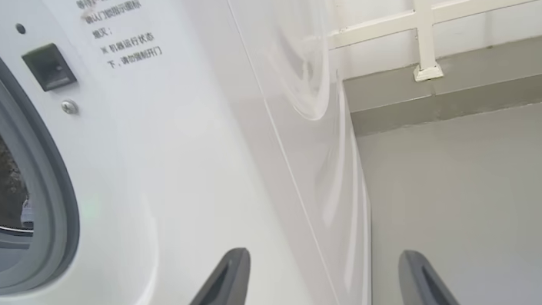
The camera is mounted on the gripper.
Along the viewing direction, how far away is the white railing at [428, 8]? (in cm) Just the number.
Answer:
71.3
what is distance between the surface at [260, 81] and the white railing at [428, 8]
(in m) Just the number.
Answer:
0.635
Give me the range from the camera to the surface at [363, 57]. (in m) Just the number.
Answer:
0.827
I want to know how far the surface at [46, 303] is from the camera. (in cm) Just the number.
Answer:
31.7
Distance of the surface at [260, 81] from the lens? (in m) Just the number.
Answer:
0.207
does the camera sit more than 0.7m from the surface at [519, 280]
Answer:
No
